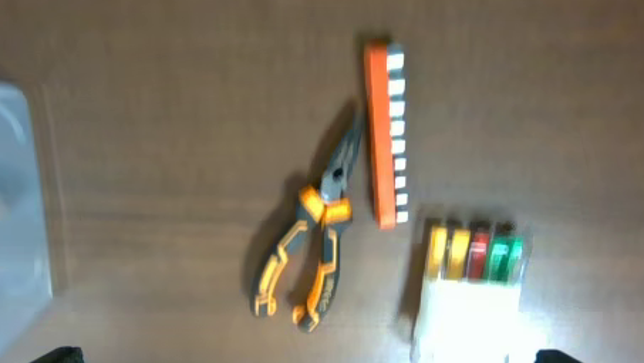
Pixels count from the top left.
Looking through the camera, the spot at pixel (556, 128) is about 33.0 cm away.
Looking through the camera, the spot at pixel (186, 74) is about 31.3 cm away.
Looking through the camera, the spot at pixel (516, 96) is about 32.4 cm away.
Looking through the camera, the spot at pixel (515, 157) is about 33.3 cm away.
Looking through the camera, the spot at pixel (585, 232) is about 34.7 cm away.
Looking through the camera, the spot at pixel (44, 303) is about 33.0 cm away.
